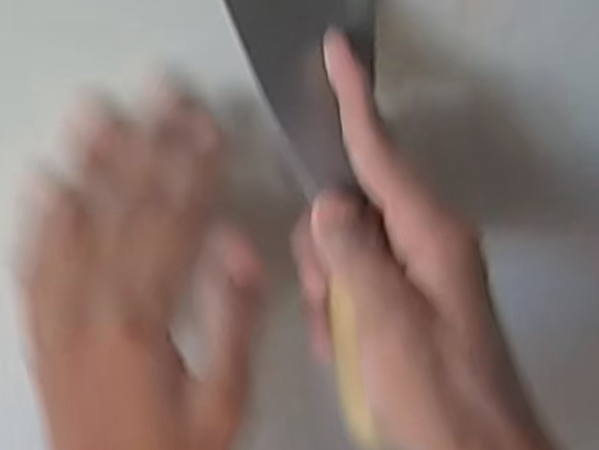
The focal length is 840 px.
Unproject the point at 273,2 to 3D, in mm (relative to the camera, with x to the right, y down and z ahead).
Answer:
(-9, -80, 299)

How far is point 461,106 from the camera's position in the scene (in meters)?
0.40

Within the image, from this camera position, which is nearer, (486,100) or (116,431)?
(116,431)

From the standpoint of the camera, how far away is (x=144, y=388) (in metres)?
0.29

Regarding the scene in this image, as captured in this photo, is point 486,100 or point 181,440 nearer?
point 181,440

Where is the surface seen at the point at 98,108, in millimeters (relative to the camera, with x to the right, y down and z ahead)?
(-78, -45, 322)

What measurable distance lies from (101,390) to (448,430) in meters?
0.12

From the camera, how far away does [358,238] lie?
29.8 cm

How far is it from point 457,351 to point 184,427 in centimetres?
9.6

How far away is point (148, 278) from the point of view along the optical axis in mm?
296

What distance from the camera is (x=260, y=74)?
0.978ft

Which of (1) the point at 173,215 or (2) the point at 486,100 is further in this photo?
(2) the point at 486,100

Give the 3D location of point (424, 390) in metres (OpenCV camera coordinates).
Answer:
(0.041, 0.054, 0.279)

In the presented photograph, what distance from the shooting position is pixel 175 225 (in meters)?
0.30

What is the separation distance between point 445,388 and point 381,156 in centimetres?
8.2

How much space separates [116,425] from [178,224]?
7.3cm

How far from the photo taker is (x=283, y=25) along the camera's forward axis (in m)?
0.30

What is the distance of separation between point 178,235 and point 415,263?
0.09 m

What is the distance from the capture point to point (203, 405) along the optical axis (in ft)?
0.96

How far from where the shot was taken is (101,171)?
1.079 ft

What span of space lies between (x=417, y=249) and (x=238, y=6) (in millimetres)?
106
